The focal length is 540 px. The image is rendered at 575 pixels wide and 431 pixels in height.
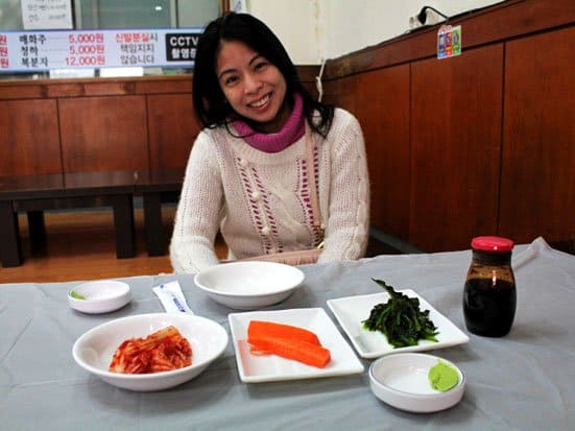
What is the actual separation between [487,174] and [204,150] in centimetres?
108

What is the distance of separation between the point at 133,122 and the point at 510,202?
9.83 feet

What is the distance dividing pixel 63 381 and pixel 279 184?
914mm

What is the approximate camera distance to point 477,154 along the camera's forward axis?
202 centimetres

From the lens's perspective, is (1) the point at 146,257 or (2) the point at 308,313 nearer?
(2) the point at 308,313

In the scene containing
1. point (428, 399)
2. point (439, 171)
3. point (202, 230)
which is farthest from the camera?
point (439, 171)

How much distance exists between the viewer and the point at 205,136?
57.7 inches

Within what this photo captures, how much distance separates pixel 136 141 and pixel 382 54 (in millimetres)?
2106

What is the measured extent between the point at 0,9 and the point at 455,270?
4.17 m

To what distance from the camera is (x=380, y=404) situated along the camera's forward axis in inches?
22.8

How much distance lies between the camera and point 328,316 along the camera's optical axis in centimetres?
80

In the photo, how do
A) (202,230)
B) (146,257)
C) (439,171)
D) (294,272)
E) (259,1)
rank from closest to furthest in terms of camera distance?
(294,272) → (202,230) → (439,171) → (146,257) → (259,1)

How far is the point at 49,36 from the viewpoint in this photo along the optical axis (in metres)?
4.01

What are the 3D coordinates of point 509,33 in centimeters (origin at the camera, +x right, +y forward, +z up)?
(72, 178, 59)

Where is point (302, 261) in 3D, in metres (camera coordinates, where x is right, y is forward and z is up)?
(0.04, 1.40, -0.12)

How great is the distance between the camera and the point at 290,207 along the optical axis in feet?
4.85

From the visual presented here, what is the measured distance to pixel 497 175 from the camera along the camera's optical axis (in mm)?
1911

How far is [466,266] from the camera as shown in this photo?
106 cm

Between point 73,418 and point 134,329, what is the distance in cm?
20

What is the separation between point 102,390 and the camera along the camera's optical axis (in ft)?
1.99

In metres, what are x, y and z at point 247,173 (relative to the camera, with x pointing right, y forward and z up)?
(-0.11, 1.46, 0.11)

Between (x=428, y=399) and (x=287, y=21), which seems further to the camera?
(x=287, y=21)
